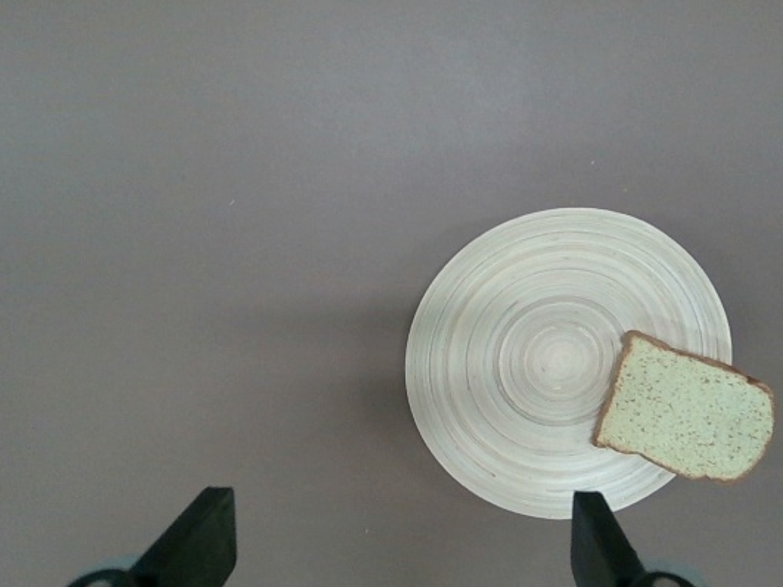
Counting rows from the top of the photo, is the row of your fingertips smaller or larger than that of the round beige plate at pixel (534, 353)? Larger
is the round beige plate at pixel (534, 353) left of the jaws No
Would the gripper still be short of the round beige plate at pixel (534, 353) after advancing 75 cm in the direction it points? No
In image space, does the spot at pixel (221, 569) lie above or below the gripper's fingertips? Below
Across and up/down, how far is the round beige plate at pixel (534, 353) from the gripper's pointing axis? 9.7 cm to the right and 3.6 cm down
